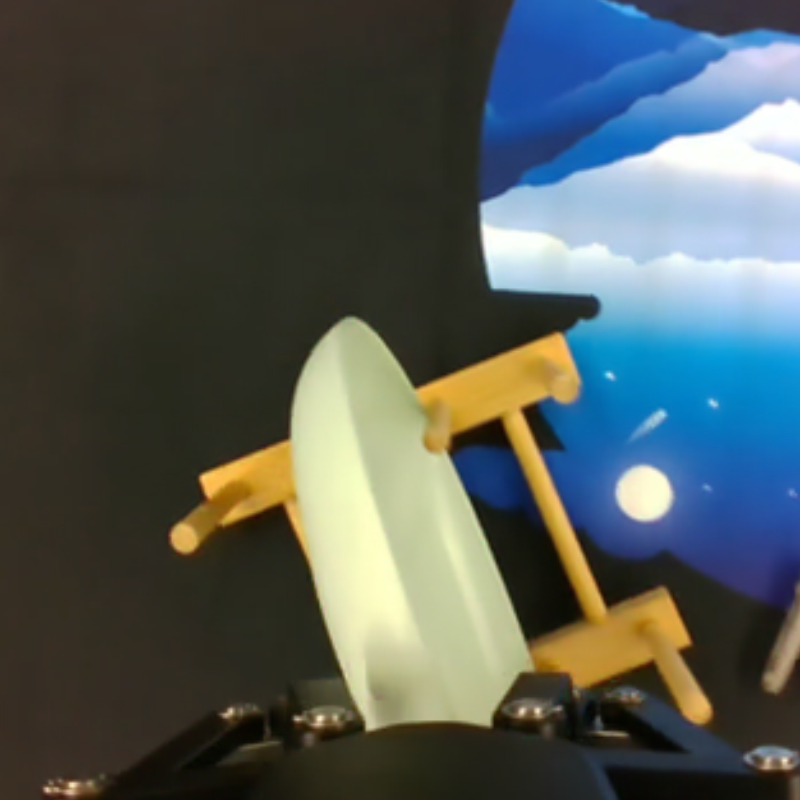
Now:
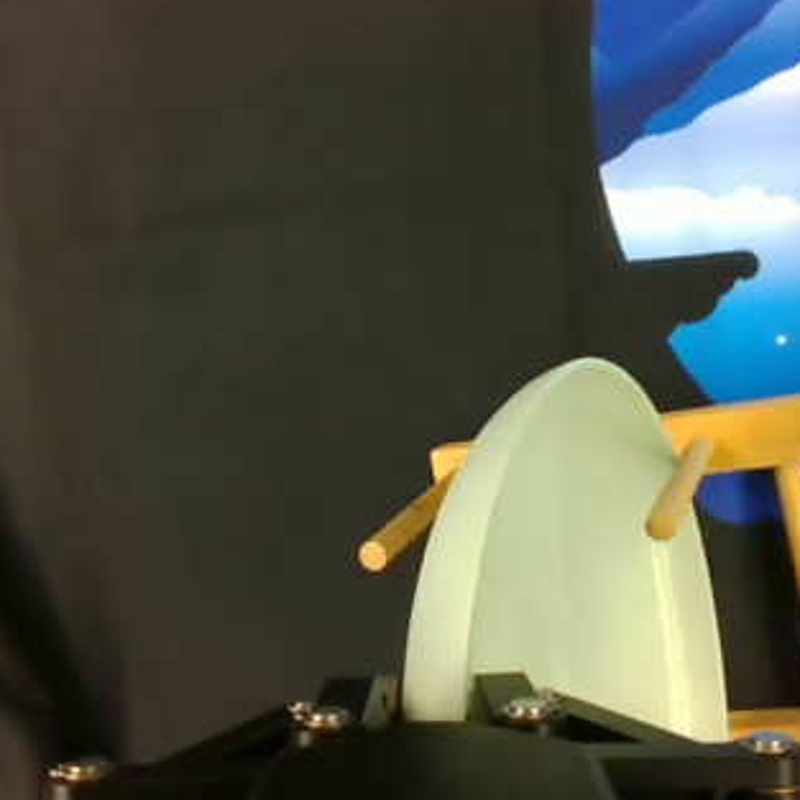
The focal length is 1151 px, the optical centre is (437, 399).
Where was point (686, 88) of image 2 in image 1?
[559, 153]
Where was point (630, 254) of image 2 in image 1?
[494, 283]
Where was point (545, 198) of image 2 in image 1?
[426, 223]
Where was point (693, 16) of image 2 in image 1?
[573, 95]
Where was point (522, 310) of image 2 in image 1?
[389, 319]
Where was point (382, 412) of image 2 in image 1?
[238, 397]
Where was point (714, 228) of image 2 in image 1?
[568, 272]
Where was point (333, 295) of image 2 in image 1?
[208, 279]
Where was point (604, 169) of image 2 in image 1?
[483, 207]
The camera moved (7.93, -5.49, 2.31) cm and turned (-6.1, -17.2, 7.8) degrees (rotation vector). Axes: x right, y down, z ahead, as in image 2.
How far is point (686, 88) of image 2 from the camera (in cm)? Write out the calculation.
Same point in image 1: (559, 153)
Lens distortion: small
Corrected for the turn = (559, 153) rotated by (6.1, 17.2, -7.8) degrees = (892, -46)
Disparity in x = 892 - 686 = 206 px
Pixels from centre = 892 - 437 = 455 px
Depth = (focal length × move right - pixels from centre × move ahead) / disparity = (1151 × 7.93 - 455 × 2.31) / 206 = (9127.43 - 1051.05) / 206 = 8076.38 / 206 = 39.2 cm
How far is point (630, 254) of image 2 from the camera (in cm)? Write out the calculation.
Same point in image 1: (494, 283)
Lens distortion: small
Corrected for the turn = (494, 283) rotated by (6.1, 17.2, -7.8) degrees = (833, 114)
Disparity in x = 833 - 630 = 203 px
Pixels from centre = 833 - 437 = 396 px
Depth = (focal length × move right - pixels from centre × move ahead) / disparity = (1151 × 7.93 - 396 × 2.31) / 203 = (9127.43 - 914.76) / 203 = 8212.67 / 203 = 40.5 cm
